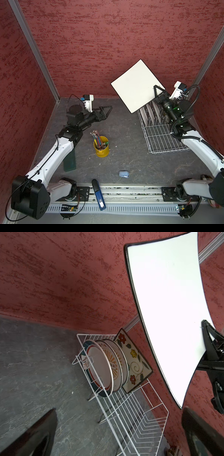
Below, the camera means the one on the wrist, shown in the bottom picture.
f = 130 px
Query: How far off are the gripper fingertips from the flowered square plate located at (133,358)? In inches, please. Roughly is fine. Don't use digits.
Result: seventeen inches
